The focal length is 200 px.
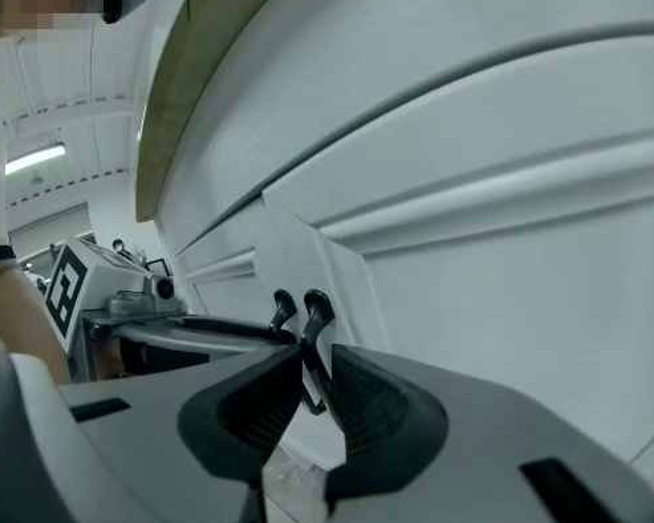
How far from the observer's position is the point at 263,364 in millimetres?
83

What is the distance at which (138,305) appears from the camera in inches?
4.63

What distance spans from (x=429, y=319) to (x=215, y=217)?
15.7 cm

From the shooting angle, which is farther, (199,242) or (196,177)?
(199,242)

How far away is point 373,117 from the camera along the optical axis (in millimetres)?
58

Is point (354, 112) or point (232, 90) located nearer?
point (354, 112)

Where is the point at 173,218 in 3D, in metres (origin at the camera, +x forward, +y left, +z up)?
(0.221, 0.204, 0.055)

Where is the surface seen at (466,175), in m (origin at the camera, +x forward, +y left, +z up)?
(0.048, -0.040, 0.024)

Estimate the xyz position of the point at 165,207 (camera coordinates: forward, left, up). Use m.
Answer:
(0.232, 0.231, 0.074)

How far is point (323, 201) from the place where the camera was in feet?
0.27

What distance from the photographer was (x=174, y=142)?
0.477 feet

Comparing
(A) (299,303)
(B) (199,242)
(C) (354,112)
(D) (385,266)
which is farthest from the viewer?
(B) (199,242)

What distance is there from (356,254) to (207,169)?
5.06 inches

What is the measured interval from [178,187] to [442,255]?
0.24m

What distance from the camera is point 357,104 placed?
5.7 centimetres

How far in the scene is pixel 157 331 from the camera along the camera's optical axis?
0.329 feet

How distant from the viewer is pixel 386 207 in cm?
6.7

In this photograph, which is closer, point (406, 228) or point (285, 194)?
point (406, 228)

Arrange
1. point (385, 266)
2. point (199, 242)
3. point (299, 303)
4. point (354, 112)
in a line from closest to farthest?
point (354, 112)
point (385, 266)
point (299, 303)
point (199, 242)

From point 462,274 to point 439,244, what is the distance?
13mm

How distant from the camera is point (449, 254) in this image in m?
0.06

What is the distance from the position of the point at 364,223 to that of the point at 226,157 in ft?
0.33

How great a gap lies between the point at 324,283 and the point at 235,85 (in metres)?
0.12
